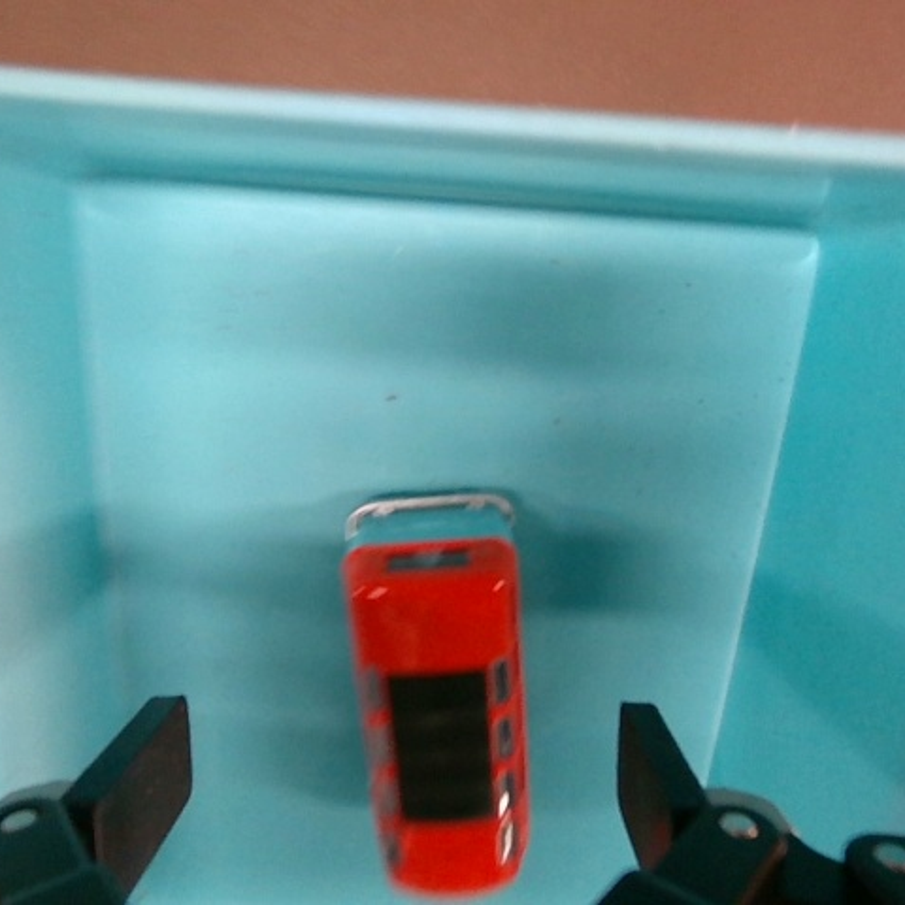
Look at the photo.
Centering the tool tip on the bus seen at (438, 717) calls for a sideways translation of 0.6 cm to the right.
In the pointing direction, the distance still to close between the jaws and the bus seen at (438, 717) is 3.2 cm.
